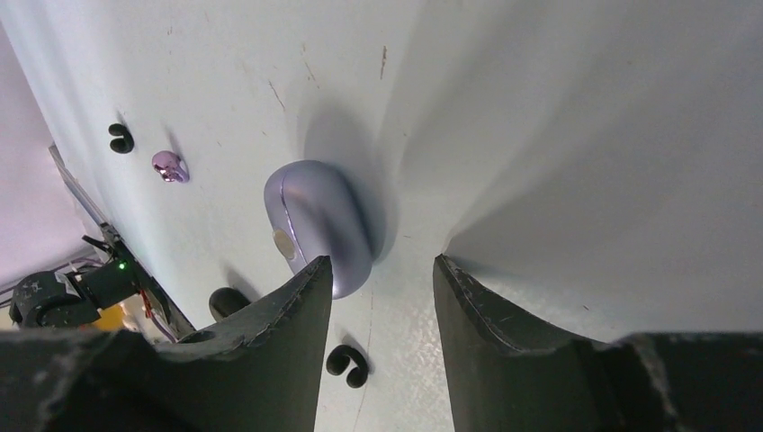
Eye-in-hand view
1. Determine if the lilac case seen at (316,216) is positioned left of the end effector.
Options: Yes | No
Yes
2. What is the projected distance from the fingertips to the lilac case seen at (316,216) along the approach direction?
0.6 inches
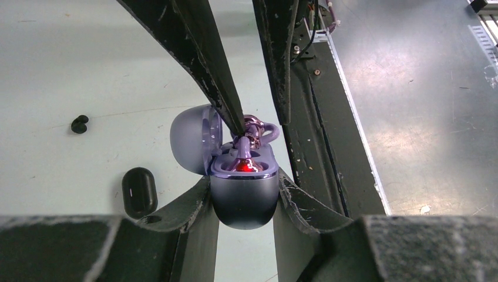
3. Determine if the black base rail seen at (320,117) is positioned left of the end effector.
Options: Yes | No
No
4. What is the projected distance from the fingertips to the closed black case seen at (139,192) along the approach direction?
Options: 0.9 inches | 1.6 inches | 5.0 inches | 2.8 inches
2.8 inches
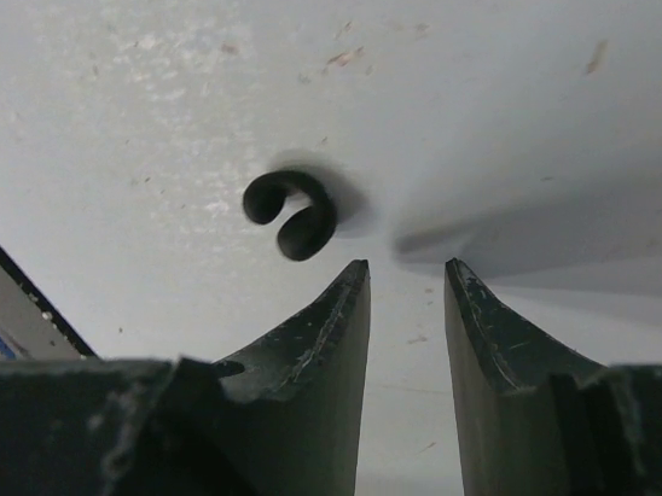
5. Determine if the loose black earbud seen at (291,214) is positioned left of the end effector.
Options: Yes | No
Yes
6. What is the projected distance from the fingertips to the loose black earbud seen at (291,214) along the approach direction?
Options: 2.4 inches | 1.1 inches | 0.5 inches
0.5 inches
